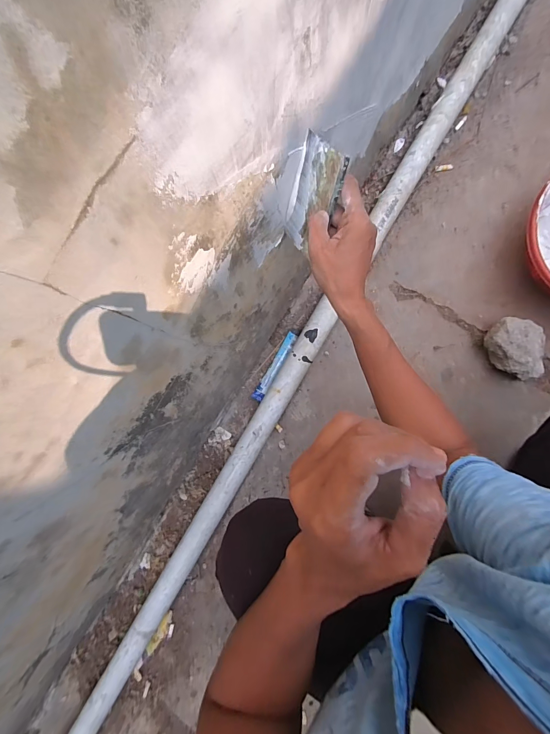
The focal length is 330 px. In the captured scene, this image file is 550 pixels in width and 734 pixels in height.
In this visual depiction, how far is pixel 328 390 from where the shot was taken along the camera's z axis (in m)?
0.667

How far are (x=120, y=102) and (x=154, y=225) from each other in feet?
0.263

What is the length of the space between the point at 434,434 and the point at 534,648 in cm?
19.7

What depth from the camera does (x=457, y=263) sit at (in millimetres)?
644

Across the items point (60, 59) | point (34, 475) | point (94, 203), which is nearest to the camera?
point (60, 59)

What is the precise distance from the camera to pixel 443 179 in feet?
2.143

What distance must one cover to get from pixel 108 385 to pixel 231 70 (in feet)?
0.906

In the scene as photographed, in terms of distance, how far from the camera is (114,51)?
0.175 metres

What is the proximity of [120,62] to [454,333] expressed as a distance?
24.47 inches

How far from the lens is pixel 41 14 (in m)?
0.144

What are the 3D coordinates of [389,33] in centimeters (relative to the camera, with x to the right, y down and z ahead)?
(14.3, -41.3, 41.3)

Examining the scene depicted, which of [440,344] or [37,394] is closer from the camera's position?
[37,394]

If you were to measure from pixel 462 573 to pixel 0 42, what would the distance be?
15.83 inches

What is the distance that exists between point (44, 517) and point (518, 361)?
0.695 metres

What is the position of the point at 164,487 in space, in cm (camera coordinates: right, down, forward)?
(-20.8, 22.8, 63.0)

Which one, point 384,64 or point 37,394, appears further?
point 384,64

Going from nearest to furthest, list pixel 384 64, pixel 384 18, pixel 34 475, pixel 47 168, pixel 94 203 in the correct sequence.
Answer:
pixel 47 168, pixel 94 203, pixel 34 475, pixel 384 18, pixel 384 64

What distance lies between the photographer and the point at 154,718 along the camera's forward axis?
0.694 meters

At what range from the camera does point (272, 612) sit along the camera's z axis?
0.252 m

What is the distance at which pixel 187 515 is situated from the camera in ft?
2.309

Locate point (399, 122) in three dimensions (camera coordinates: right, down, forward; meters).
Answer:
(0.234, -0.459, 0.624)

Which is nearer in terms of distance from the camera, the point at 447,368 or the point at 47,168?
the point at 47,168

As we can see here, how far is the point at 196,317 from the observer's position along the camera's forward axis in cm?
38.5
